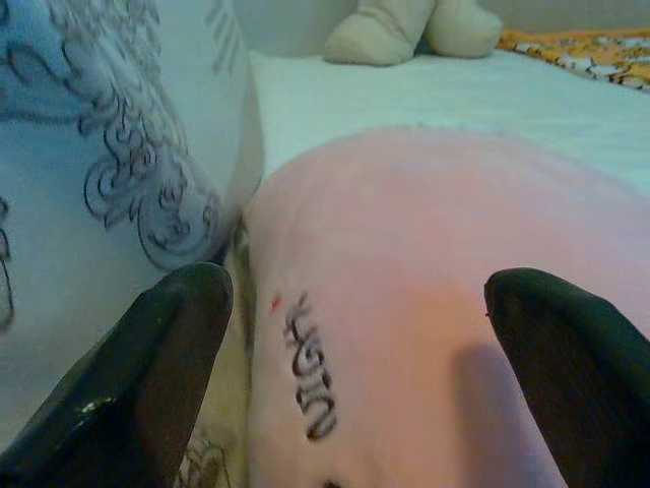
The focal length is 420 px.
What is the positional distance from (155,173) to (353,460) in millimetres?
149

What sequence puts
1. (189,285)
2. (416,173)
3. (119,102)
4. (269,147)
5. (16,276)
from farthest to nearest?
(269,147) → (416,173) → (119,102) → (16,276) → (189,285)

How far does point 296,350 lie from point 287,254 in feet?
0.204

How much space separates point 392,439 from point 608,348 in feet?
0.204

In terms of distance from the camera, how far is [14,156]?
0.380 feet

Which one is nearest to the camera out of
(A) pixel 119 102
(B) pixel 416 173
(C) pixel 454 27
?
(A) pixel 119 102

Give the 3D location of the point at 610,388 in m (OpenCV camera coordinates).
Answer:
(0.044, 0.022, 0.062)

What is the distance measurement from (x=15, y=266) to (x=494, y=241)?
0.161 m

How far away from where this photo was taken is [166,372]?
0.068 metres

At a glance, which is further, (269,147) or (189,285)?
(269,147)

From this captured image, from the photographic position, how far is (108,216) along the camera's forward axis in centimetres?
15.9

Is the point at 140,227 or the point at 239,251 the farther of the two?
the point at 239,251

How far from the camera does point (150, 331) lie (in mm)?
68

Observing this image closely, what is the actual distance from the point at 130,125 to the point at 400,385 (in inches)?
5.70

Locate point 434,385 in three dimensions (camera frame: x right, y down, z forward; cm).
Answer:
(3.1, 3.9, 11.6)

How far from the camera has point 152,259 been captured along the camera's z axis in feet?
0.642

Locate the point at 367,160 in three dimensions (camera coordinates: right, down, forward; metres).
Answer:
(0.024, -0.051, 0.241)

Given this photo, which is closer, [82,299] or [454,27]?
[82,299]

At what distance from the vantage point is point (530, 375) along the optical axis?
0.087 metres

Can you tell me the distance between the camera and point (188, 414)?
81 mm

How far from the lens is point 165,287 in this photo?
8.3cm

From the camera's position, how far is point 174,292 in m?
0.080

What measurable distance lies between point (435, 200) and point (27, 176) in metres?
0.156
